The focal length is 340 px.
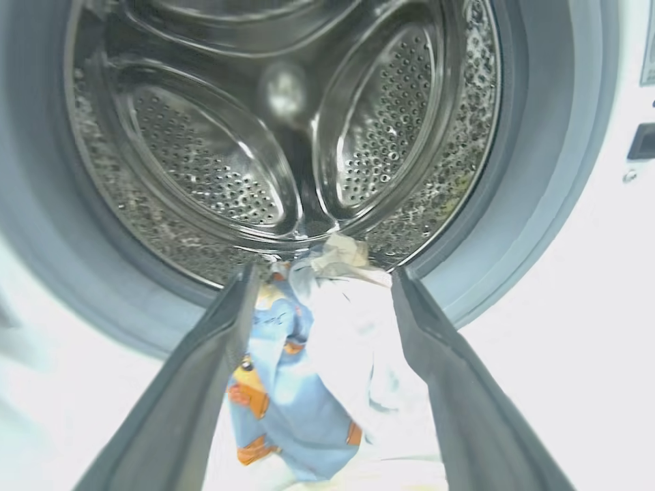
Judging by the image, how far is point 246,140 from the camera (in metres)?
0.507

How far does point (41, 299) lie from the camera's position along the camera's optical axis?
0.626 ft

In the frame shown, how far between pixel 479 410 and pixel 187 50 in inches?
19.90

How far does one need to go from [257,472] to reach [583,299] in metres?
0.297

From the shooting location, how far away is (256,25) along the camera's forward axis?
41.3 centimetres

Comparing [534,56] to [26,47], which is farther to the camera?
[534,56]

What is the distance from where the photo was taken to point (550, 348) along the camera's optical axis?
0.263 m

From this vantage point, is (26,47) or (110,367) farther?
(110,367)

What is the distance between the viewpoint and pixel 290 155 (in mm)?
531

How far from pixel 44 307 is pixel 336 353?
0.584 ft

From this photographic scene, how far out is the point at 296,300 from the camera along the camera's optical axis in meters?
0.287

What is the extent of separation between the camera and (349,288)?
0.271 meters

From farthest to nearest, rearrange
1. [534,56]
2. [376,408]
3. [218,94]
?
[218,94] > [376,408] > [534,56]

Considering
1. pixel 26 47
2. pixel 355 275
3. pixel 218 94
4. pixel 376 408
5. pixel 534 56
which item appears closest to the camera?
pixel 26 47

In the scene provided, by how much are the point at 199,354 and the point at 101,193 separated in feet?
0.701

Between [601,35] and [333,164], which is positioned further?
[333,164]

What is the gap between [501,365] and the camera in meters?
0.280

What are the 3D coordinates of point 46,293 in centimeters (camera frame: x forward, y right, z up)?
(19.0, -16.0, -2.7)

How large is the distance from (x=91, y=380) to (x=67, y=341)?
0.038 m

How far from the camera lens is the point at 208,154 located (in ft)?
1.671

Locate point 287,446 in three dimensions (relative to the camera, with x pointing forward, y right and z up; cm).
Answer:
(25.0, -3.0, -14.9)

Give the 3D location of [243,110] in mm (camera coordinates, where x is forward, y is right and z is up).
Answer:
(479, -121, 193)

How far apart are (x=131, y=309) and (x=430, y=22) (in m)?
0.502
